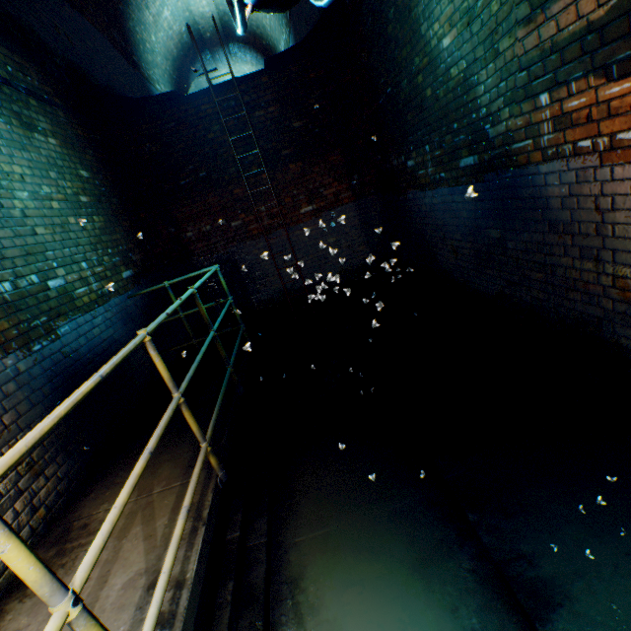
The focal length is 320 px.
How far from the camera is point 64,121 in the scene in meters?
4.54

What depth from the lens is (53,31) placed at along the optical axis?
5.10 meters

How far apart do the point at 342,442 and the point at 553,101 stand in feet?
11.8

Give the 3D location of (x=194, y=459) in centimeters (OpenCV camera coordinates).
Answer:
(-103, 123, 269)

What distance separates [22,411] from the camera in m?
2.56

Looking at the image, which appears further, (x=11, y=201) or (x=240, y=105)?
(x=240, y=105)

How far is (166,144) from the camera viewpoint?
585 cm

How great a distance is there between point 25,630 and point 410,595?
234cm

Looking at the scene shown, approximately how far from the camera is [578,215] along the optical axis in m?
2.32

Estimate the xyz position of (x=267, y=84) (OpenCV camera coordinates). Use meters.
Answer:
(-0.87, -4.20, 5.73)

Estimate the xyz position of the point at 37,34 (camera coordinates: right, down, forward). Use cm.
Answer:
(-408, -413, 463)

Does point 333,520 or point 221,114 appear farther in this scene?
point 221,114

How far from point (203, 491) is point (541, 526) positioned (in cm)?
241

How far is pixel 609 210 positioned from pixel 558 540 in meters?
2.21

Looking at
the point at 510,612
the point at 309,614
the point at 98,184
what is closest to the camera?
the point at 510,612

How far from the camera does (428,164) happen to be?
165 inches

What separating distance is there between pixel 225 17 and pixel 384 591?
16906 mm

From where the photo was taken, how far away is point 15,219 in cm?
313

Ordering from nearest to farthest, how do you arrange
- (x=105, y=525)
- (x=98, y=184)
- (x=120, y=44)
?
(x=105, y=525) < (x=98, y=184) < (x=120, y=44)

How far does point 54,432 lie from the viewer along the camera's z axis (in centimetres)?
278

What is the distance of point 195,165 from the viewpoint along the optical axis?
601 centimetres

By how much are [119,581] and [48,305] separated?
8.60 ft

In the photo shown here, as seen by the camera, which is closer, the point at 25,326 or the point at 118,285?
the point at 25,326
